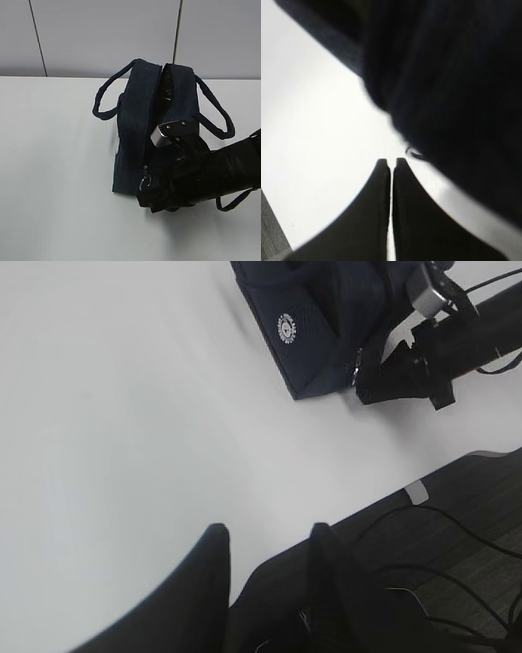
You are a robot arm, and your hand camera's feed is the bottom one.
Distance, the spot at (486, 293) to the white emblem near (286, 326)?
14.5in.
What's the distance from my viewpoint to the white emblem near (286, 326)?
19.4in.
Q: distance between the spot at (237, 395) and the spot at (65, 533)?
10.0in.
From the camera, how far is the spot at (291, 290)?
18.0in.
